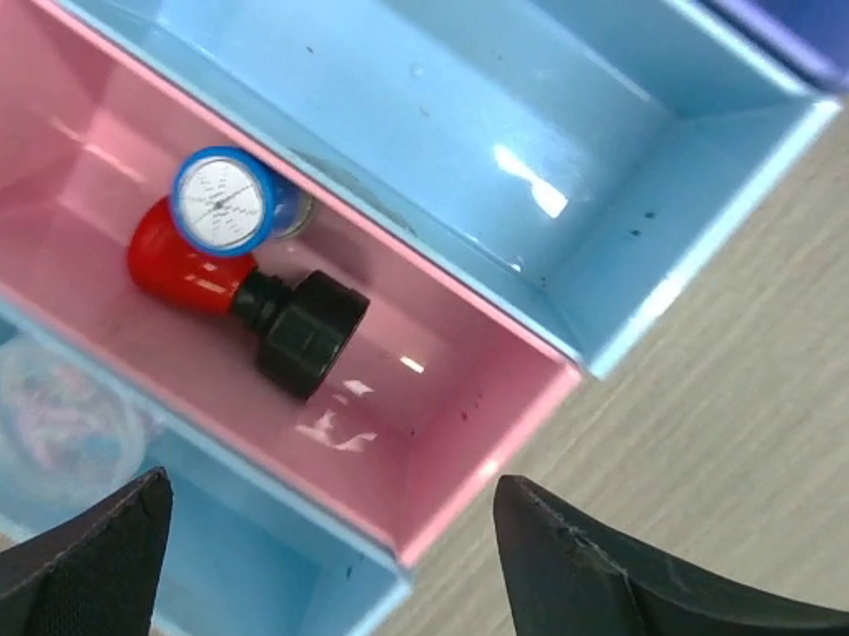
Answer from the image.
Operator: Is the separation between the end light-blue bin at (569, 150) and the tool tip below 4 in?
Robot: no
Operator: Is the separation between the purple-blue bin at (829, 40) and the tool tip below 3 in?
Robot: no
